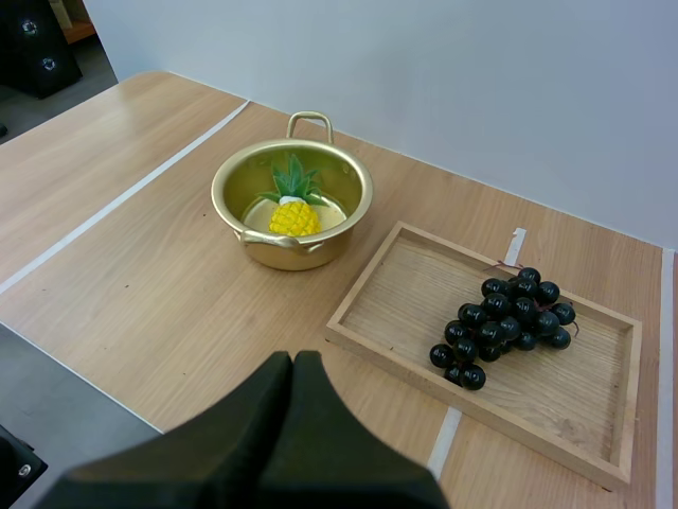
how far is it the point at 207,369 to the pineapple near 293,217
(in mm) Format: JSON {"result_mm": 165}
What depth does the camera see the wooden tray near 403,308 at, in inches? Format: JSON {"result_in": 16.0}
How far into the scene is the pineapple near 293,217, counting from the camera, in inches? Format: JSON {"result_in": 16.3}
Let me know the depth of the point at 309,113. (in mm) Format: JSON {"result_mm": 477}
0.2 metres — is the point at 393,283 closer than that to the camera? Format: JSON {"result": false}
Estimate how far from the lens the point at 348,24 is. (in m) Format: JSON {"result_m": 0.490}
